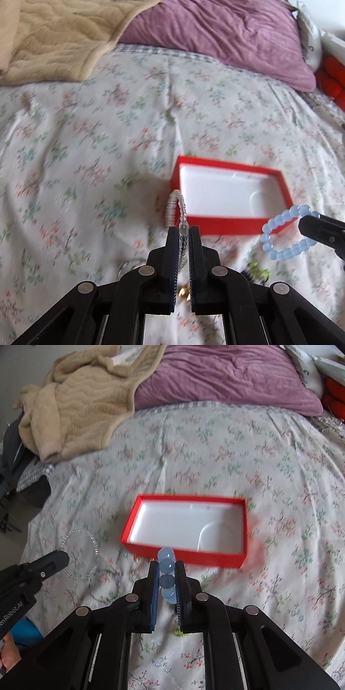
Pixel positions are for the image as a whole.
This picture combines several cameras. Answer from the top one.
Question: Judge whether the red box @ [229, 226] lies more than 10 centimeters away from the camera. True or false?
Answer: True.

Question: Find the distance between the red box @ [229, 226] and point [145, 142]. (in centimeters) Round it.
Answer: 20

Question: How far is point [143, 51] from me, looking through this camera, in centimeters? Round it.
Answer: 49

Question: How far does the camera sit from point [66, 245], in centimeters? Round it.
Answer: 22

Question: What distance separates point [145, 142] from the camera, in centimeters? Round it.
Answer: 34

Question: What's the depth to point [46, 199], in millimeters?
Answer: 251

